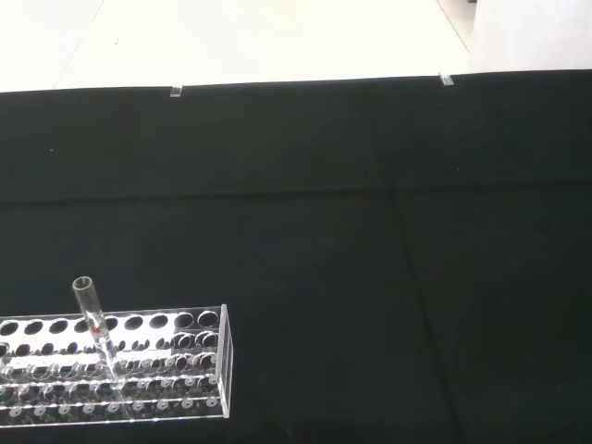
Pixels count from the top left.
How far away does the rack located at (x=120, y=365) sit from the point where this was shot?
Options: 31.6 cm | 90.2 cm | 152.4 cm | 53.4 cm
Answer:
53.4 cm
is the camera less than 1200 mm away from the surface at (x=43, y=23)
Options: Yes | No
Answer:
No
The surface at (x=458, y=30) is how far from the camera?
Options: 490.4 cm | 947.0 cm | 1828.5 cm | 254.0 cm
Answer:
254.0 cm
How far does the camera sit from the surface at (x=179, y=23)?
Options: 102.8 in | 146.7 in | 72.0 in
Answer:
102.8 in
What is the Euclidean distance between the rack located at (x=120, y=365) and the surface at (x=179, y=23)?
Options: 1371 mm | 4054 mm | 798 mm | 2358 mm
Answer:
2358 mm
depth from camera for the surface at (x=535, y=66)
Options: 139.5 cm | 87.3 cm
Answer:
139.5 cm
